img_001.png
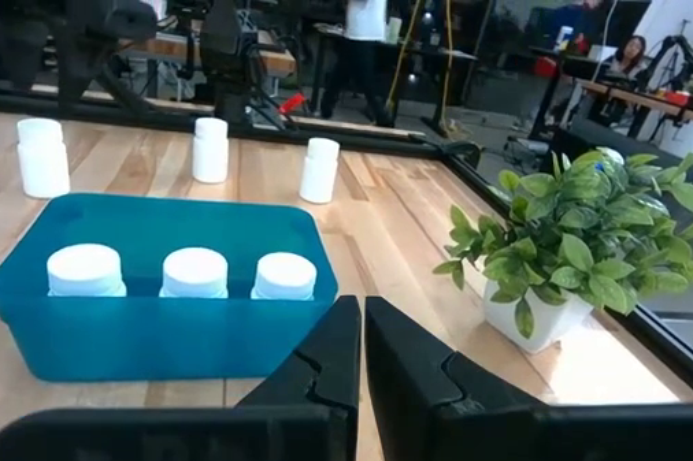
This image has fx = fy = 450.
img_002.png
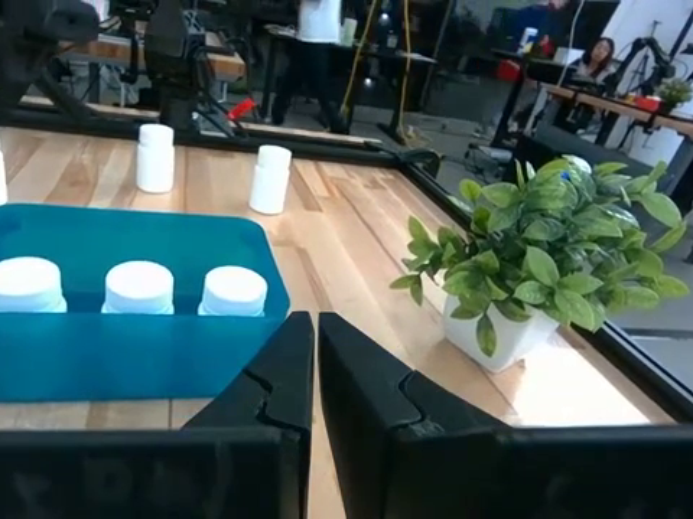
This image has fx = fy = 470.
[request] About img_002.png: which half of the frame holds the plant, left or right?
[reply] Right
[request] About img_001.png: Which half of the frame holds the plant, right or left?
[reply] Right
